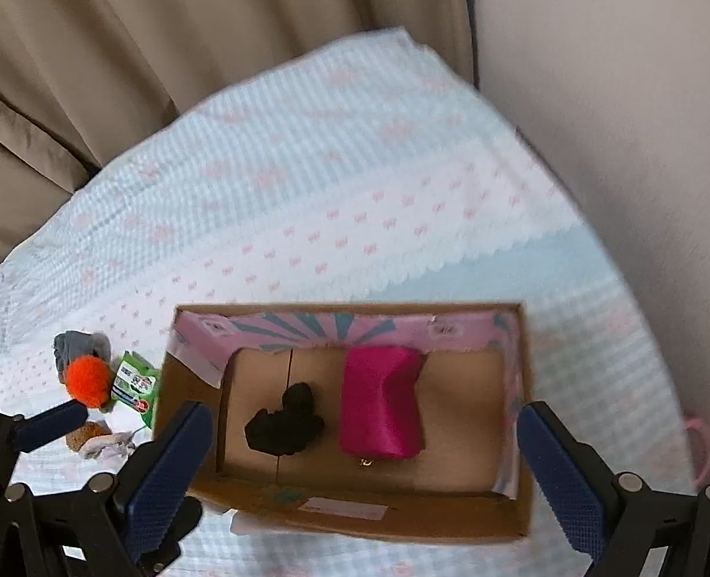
Point to the orange pompom, then give the depth in m. Don't guess: give 'None' if it isn't shown.
(86,377), 0.385 meters
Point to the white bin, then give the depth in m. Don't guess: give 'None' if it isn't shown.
None
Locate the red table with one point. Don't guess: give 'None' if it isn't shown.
None
Give the pixel coordinates of the magenta pouch. Don't guess: give 'None' if it isn't shown.
(383,400)
I need to know if the open cardboard box near (363,523) is closer than 0.09 meters to the camera. Write 1 for yes and 0 for no. Don't guess: give 'None' if it isn't shown.
0
